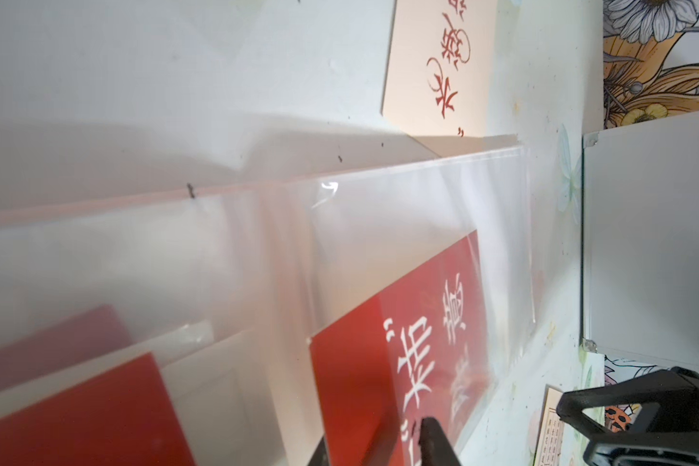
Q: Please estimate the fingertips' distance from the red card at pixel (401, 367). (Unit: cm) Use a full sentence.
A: The fingertips are 2.5 centimeters from the red card at pixel (401, 367).
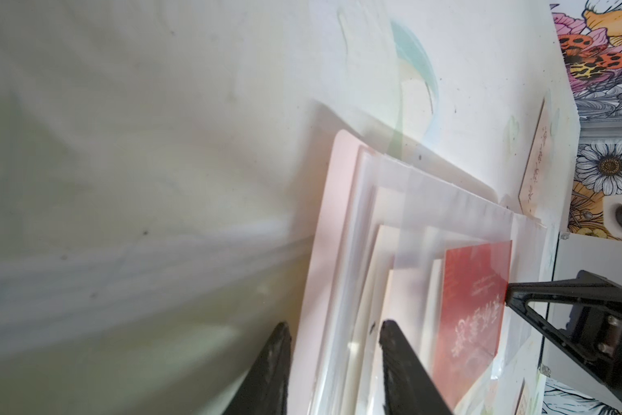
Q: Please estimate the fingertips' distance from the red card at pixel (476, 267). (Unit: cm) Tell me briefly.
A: The fingertips are 13.4 centimeters from the red card.
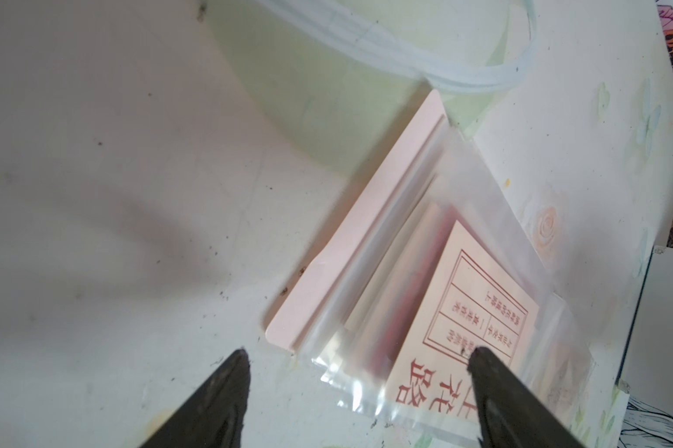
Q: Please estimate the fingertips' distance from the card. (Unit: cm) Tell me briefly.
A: The fingertips are 13.2 centimeters from the card.
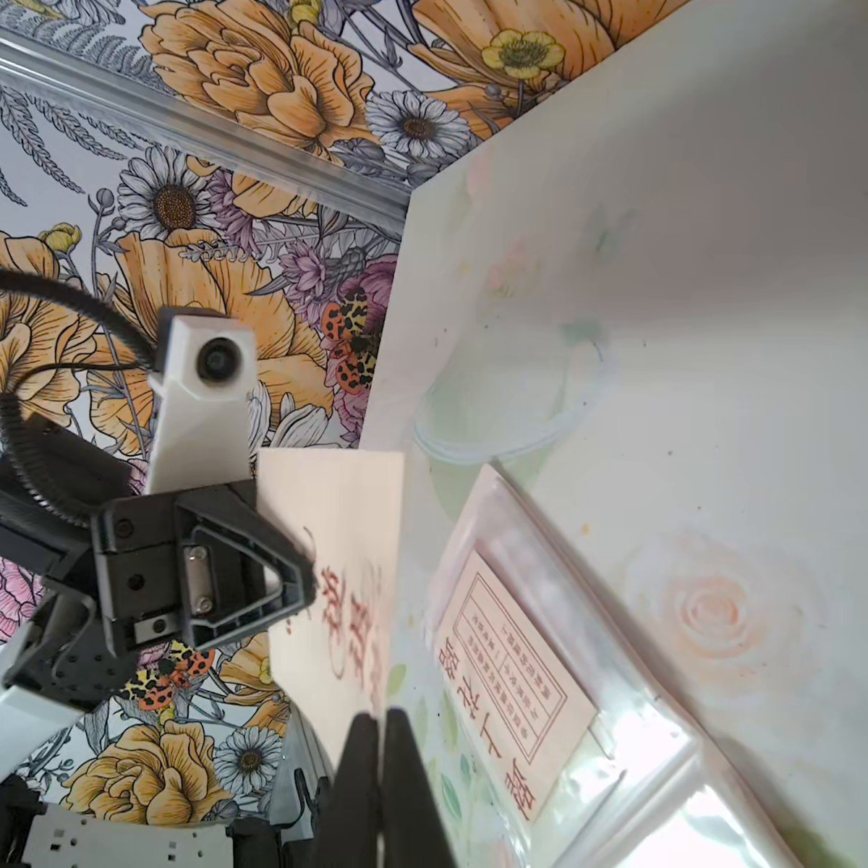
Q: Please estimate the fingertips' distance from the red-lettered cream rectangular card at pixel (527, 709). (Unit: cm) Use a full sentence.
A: The fingertips are 28.6 centimeters from the red-lettered cream rectangular card at pixel (527, 709).
